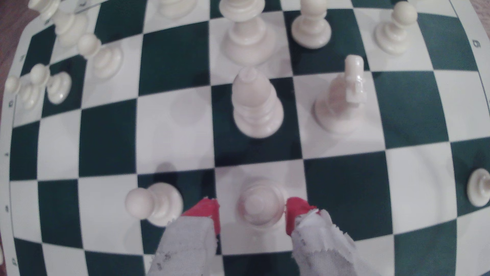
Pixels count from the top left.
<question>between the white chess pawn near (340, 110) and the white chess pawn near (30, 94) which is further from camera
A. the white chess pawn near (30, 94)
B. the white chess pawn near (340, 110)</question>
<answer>A</answer>
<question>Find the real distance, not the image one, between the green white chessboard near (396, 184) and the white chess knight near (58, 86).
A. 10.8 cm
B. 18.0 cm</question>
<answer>B</answer>
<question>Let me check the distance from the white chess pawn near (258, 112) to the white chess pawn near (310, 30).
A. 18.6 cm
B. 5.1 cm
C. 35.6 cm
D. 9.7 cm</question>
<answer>B</answer>
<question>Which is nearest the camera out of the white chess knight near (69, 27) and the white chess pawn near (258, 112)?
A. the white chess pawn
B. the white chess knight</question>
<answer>A</answer>
